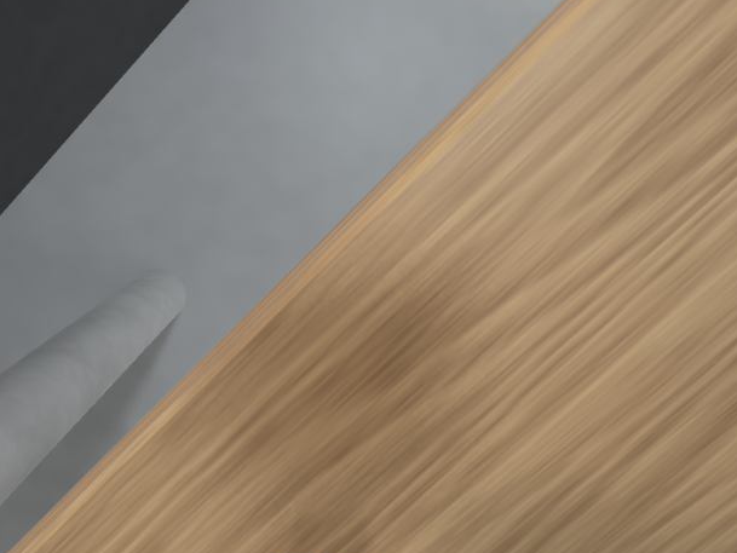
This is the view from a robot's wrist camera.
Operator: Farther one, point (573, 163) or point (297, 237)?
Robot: Point (297, 237), I'd say.
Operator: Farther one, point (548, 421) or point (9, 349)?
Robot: Point (9, 349), I'd say.
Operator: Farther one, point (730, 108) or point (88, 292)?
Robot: Point (88, 292), I'd say.
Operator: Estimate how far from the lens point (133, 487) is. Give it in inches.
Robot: 5.5 inches.
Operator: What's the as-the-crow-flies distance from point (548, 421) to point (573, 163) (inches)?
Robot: About 2.2 inches apart.
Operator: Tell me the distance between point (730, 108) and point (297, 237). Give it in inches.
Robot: roughly 36.7 inches
